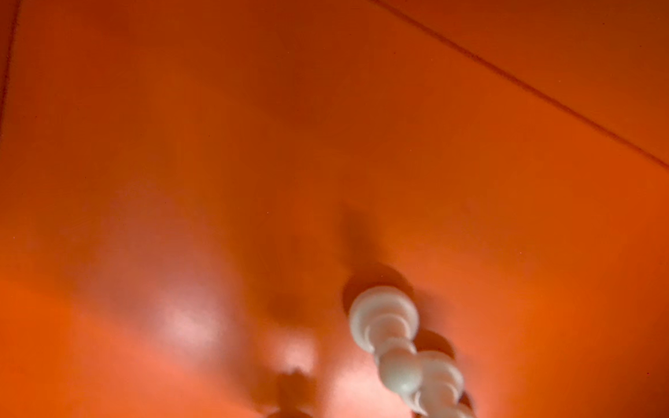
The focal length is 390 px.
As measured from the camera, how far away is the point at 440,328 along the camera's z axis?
9.6 cm

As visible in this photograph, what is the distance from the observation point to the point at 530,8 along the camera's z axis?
0.082 metres

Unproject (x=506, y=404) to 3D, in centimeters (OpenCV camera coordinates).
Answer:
(4.5, 4.8, 10.3)

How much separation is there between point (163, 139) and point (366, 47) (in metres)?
0.044

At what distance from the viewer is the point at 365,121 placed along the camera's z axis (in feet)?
0.272

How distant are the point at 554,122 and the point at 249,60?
6.2 cm

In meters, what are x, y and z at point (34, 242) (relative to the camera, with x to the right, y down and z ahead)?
(-0.071, 0.007, 0.084)

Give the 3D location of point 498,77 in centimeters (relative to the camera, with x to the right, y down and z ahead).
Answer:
(3.1, -2.3, 8.3)

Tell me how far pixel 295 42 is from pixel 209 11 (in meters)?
0.017

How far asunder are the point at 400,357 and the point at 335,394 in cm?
3.5

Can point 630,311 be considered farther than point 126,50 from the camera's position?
Yes

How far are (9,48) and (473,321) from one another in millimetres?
115

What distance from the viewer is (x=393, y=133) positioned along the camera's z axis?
8.4 centimetres

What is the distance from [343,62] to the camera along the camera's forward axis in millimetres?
80

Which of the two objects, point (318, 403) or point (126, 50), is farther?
point (318, 403)

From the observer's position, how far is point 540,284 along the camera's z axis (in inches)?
3.74

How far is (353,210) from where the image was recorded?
87mm

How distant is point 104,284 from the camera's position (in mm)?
88

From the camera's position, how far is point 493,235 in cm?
9.1
